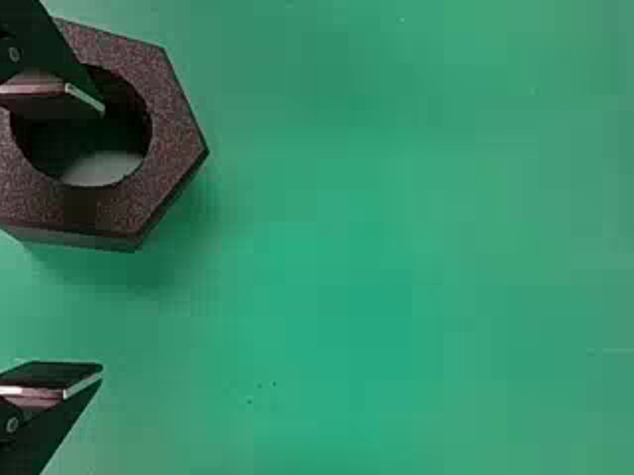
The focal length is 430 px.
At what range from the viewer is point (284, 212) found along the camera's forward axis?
0.251 m

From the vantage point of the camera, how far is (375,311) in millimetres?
266

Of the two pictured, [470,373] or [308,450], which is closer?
[308,450]

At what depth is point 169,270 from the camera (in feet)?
0.724

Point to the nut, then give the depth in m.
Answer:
(171, 147), 0.183 m

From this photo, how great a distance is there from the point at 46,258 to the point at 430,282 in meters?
0.225

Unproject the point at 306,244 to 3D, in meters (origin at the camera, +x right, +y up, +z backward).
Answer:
(-0.007, -0.004, -0.254)

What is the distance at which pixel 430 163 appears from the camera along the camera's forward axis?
0.303 meters

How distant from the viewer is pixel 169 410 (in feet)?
0.689

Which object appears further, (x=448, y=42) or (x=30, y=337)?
(x=448, y=42)

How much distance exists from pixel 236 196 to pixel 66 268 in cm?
9.4

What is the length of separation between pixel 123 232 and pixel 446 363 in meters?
0.215

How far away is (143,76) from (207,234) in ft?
0.281

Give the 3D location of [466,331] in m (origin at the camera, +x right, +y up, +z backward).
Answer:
(0.101, -0.064, -0.294)

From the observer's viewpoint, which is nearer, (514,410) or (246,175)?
(246,175)

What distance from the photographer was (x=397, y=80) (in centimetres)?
30.2

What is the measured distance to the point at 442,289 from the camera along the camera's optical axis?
291 mm

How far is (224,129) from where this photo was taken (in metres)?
0.245
